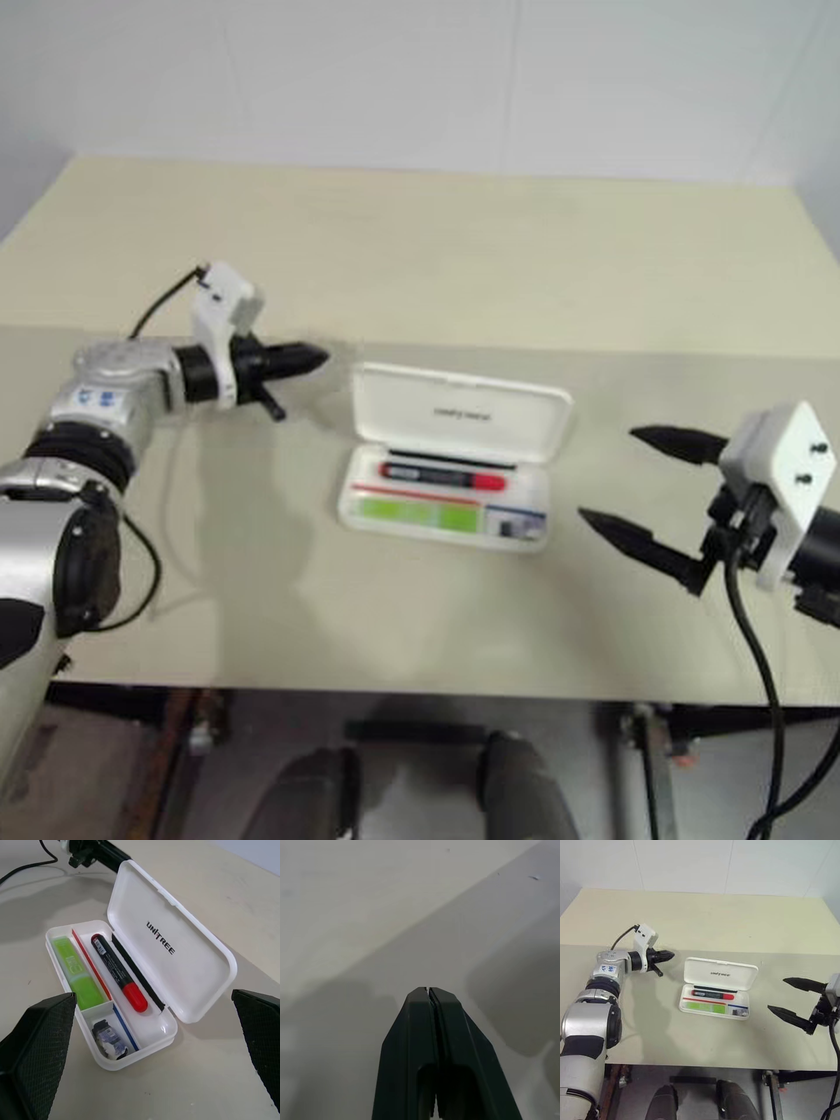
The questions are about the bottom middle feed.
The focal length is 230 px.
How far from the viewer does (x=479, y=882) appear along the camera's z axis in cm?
27.7

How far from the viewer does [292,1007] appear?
155 millimetres

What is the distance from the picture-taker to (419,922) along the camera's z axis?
0.22m

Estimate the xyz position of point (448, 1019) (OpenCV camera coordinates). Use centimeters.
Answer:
(0.8, 1.2, 6.9)

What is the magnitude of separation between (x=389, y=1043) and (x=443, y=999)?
2.4 centimetres

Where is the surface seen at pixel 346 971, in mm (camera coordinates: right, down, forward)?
(-57, -7, 177)

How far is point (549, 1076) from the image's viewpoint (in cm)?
12.8

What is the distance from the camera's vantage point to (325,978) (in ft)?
0.56

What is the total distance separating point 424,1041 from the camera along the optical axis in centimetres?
6.3

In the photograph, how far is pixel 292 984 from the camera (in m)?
0.17

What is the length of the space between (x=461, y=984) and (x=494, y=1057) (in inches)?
4.21

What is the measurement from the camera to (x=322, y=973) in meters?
0.17

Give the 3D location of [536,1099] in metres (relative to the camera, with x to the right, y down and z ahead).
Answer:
(0.060, 0.062, 0.119)

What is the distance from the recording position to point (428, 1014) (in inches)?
2.82
